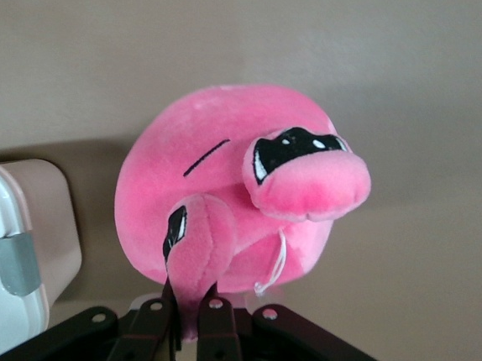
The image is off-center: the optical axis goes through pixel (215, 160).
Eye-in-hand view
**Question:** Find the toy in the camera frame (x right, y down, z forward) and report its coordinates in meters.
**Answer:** (0.012, 0.012, 0.183)

